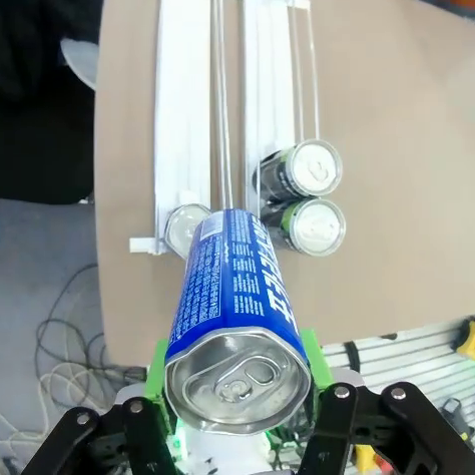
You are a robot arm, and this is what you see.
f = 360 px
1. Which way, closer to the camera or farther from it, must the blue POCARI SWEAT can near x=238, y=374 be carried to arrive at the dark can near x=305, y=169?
farther
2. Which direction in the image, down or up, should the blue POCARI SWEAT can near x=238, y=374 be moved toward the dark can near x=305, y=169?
up
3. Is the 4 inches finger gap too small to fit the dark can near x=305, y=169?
no
